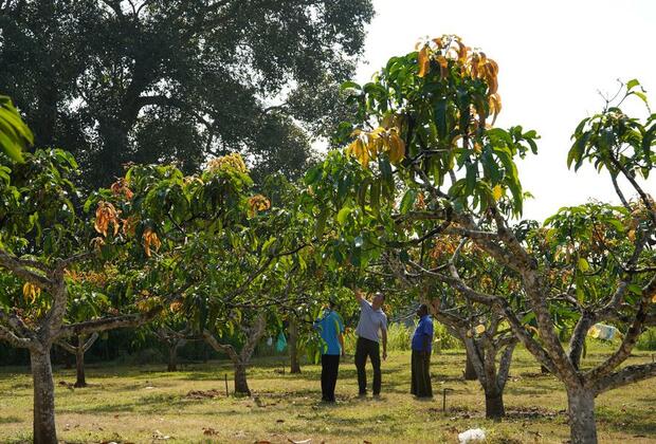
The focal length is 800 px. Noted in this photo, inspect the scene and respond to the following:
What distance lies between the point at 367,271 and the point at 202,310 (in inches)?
148

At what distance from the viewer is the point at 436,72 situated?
16.4 ft

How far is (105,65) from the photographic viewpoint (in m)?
26.5

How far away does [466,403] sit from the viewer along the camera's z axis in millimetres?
13414

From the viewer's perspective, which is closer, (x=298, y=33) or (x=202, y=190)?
(x=202, y=190)

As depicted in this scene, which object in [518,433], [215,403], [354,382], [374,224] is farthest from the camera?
[354,382]

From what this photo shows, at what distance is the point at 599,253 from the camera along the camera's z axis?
23.4ft

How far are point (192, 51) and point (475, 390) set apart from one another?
16.8 meters

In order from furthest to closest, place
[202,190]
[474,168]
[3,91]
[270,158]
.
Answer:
[270,158] > [3,91] > [202,190] > [474,168]

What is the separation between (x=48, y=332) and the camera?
27.1ft

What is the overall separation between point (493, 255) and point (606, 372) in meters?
1.17

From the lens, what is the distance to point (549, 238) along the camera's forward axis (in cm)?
661

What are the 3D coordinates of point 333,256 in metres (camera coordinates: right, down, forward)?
(0.04, 0.26, 6.03)

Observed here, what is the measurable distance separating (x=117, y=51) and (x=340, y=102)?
27.6ft

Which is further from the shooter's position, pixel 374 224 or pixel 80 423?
pixel 80 423

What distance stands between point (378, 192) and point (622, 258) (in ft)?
19.4

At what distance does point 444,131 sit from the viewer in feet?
15.4

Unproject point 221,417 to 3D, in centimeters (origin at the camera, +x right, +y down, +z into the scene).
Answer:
(-154, 284, 1165)

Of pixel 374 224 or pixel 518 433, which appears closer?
pixel 374 224

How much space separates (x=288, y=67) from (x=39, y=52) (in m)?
8.84

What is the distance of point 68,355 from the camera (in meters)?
28.6

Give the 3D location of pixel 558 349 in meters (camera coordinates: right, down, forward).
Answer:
(1.64, 0.91, 5.72)

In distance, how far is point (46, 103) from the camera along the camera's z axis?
25.3 metres
